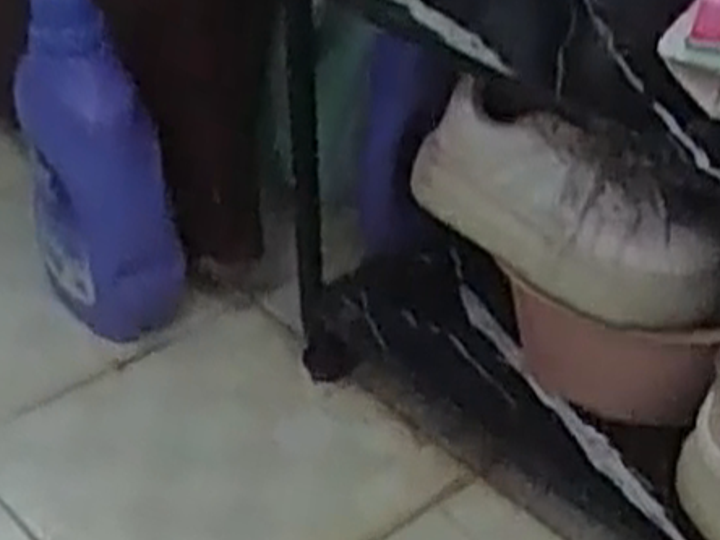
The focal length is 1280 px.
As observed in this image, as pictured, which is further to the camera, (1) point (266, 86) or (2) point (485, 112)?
(1) point (266, 86)

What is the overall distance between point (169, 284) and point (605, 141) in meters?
0.443

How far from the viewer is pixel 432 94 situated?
3.098ft

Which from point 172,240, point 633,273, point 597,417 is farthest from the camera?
point 172,240

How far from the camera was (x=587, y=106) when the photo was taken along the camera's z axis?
0.770 metres

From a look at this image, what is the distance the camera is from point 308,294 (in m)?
1.075

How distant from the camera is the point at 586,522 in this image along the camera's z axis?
0.936 metres

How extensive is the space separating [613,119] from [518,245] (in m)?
0.168

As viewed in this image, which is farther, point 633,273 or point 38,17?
point 38,17

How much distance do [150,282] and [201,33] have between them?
0.215 meters

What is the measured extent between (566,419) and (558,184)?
0.179m

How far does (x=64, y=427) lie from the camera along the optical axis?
1.072 meters

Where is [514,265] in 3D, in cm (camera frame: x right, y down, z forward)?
(11.1, -0.3, 91.7)

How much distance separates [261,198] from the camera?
41.61 inches

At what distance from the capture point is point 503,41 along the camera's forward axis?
777 mm

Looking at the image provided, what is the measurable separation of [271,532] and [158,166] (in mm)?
328

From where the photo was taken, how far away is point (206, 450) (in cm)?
100.0

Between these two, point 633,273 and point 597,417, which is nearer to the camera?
point 633,273

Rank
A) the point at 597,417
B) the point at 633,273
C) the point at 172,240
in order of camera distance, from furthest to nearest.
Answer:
the point at 172,240
the point at 597,417
the point at 633,273

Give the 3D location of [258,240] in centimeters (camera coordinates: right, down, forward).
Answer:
(-8.4, -2.3, 108.2)

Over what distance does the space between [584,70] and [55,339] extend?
58.8cm

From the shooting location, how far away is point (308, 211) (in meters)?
1.020

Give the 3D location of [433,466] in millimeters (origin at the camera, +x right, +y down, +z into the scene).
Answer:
(60, 159, 1023)
